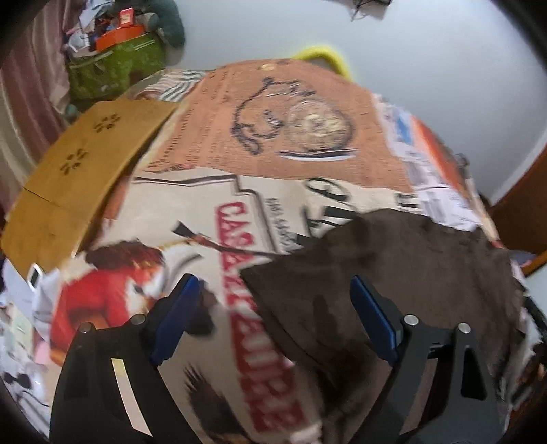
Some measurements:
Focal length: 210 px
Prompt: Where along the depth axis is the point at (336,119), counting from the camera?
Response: 370 millimetres.

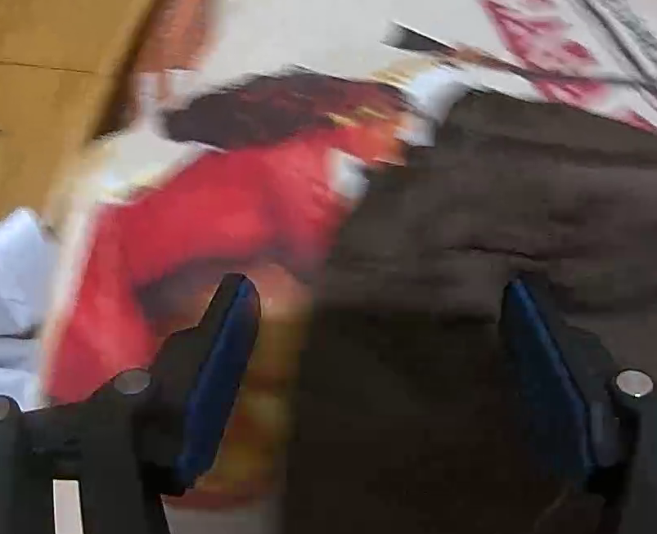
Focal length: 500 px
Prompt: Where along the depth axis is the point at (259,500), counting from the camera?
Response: 129 millimetres.

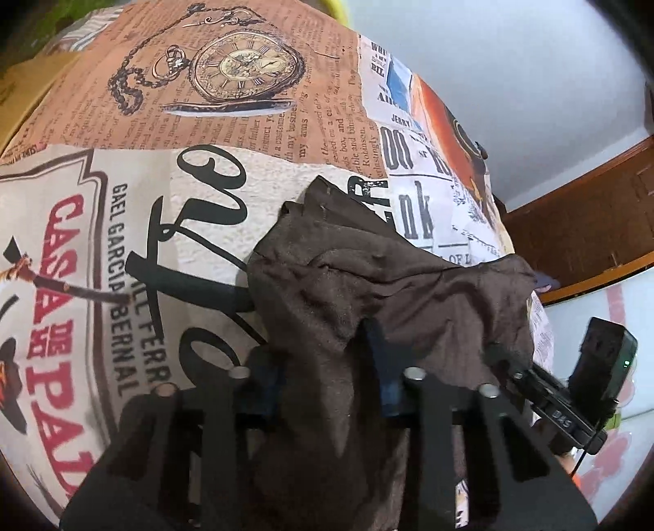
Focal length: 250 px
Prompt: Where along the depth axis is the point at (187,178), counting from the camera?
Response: 153 millimetres.

